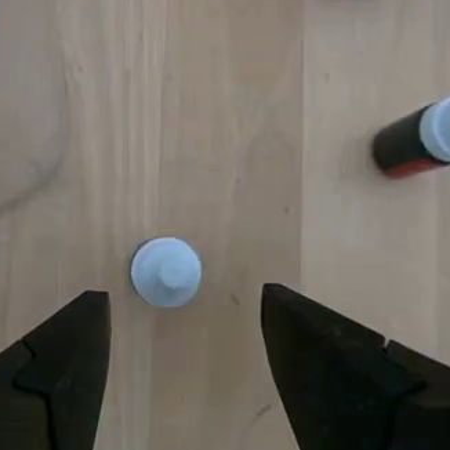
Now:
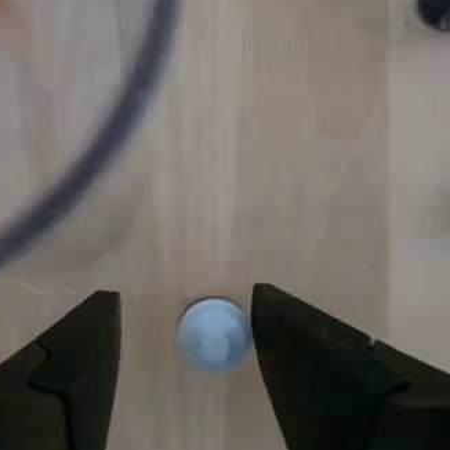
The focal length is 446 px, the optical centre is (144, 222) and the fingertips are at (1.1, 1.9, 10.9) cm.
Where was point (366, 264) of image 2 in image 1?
[281, 206]
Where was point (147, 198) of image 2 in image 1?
[75, 145]
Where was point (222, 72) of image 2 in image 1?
[148, 19]
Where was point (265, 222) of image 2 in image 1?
[190, 169]
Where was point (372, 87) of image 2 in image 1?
[288, 38]
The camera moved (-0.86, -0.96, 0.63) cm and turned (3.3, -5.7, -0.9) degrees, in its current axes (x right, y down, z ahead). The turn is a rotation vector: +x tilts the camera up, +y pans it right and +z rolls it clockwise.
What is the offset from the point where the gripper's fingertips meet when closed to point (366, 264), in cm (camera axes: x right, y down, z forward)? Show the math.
In image 1: (281, 206)
Lens distortion: small
Corrected for the turn = (281, 206) rotated by (-3.3, 5.7, 0.9) degrees = (331, 234)
Disparity in x = 331 − 366 = -35 px
Pixels from centre = 331 − 144 = 187 px
Depth = (focal length × move right − pixels from centre × move ahead) ÷ disparity = (446 × (-0.86) − 187 × 0.63) ÷ (-35) = (-383.56 − 117.81) ÷ (-35) = -501.37 ÷ (-35) = 14.3 cm
Right of the camera = (x − centre x) × depth ÷ focal length = (366 − 144) × 14.3 ÷ 446 = 7.1 cm
Down from the camera = (y − centre y) × depth ÷ focal length = (264 − 222) × 14.3 ÷ 446 = 1.3 cm
From the fingertips = (right, down, depth) − fingertips = (7.1, 1.3, 14.3) − (1.1, 1.9, 10.9) = (6.0, -0.6, 3.4) cm
Between the fingers? no
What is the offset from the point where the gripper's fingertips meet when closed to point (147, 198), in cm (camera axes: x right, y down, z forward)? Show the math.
In image 1: (75, 145)
Lens distortion: small
Corrected for the turn = (75, 145) rotated by (-3.3, 5.7, 0.9) degrees = (121, 171)
Disparity in y = 171 − 198 = -27 px
Pixels from centre = 171 − 222 = -51 px
Depth = (focal length × move down − pixels from centre × move ahead) ÷ disparity = (446 × (-0.96) − (-51) × 0.63) ÷ (-27) = (-428.16 − (-32.13)) ÷ (-27) = -396.03 ÷ (-27) = 14.7 cm
Right of the camera = (x − centre x) × depth ÷ focal length = (147 − 144) × 14.7 ÷ 446 = 0.1 cm
Down from the camera = (y − centre y) × depth ÷ focal length = (198 − 222) × 14.7 ÷ 446 = -0.8 cm
From the fingertips = (right, down, depth) − fingertips = (0.1, -0.8, 14.7) − (1.1, 1.9, 10.9) = (-1.0, -2.7, 3.8) cm
Between the fingers? no
